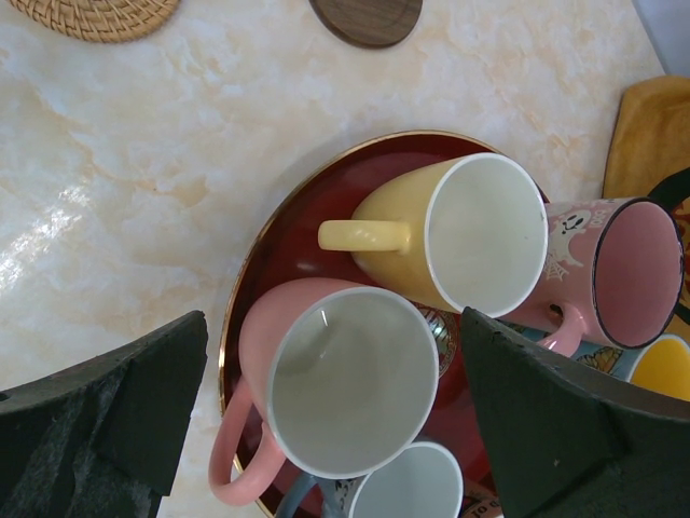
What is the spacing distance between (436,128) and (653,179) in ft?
0.774

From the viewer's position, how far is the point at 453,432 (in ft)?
1.108

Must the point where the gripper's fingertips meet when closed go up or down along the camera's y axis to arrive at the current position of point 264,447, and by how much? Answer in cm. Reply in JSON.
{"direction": "down", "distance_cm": 5.7}

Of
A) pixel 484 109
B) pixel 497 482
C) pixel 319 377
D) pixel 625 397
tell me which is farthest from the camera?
pixel 484 109

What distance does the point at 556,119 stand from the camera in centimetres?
37.1

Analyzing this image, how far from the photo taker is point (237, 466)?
239mm

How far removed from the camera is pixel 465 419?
1.120 ft

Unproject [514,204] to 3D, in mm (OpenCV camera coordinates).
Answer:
(91, -31, 227)

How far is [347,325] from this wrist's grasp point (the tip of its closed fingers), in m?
0.107

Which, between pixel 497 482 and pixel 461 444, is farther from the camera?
pixel 461 444

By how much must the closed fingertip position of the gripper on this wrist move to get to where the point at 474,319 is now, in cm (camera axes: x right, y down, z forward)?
(4.5, -0.2, -1.5)

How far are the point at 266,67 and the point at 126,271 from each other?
0.147 meters

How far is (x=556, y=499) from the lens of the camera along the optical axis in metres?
0.084

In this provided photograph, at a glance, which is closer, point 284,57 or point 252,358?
point 252,358

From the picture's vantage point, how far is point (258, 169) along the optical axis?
0.853 ft

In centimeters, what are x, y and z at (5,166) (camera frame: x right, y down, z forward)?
(-16.7, -4.7, 20.6)

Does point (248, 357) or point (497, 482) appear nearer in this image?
point (497, 482)

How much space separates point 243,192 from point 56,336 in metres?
0.127

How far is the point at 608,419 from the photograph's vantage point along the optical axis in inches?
2.67

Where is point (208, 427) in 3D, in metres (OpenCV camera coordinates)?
(-0.083, 0.101, 0.257)

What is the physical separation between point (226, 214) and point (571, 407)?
216mm

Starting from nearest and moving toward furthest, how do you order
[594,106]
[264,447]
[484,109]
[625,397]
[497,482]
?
1. [625,397]
2. [497,482]
3. [264,447]
4. [484,109]
5. [594,106]

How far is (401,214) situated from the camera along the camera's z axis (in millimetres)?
203

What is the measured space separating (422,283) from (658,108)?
0.364 metres

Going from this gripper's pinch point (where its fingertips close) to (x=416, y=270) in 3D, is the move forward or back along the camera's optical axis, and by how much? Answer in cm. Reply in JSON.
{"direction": "forward", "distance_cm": 4.9}

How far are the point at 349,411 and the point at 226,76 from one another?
0.203 m

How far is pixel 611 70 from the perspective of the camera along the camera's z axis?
39.9cm
